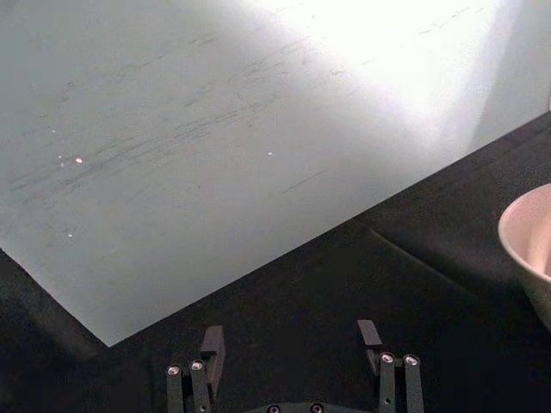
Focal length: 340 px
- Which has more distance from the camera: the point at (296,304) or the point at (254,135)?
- The point at (254,135)
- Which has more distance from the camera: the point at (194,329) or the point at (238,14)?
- The point at (238,14)
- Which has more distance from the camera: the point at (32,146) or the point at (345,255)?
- The point at (32,146)
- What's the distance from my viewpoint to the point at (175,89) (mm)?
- 619 millimetres
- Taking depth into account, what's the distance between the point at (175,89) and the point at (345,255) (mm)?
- 438 millimetres
